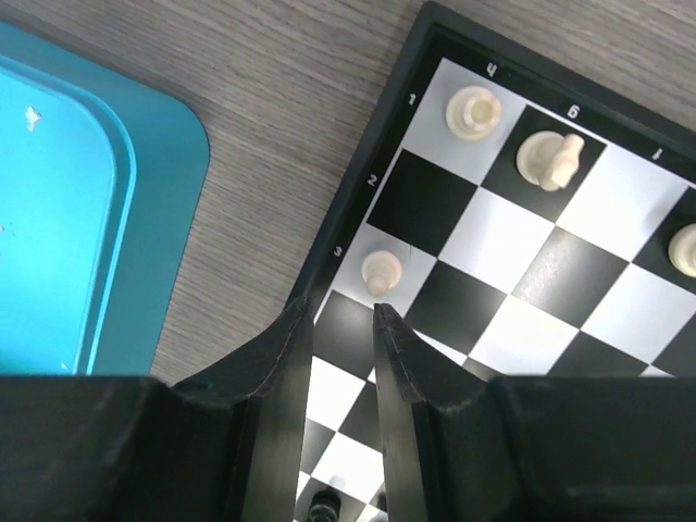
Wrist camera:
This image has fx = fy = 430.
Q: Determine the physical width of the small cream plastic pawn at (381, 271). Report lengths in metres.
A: 0.016 metres
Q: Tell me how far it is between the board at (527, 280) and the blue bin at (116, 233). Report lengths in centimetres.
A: 14.9 centimetres
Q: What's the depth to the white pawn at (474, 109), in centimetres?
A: 12.4 centimetres
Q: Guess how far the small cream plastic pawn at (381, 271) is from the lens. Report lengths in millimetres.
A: 167 millimetres
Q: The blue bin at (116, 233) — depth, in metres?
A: 0.141 metres
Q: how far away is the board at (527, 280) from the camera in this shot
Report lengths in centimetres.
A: 16.3 centimetres
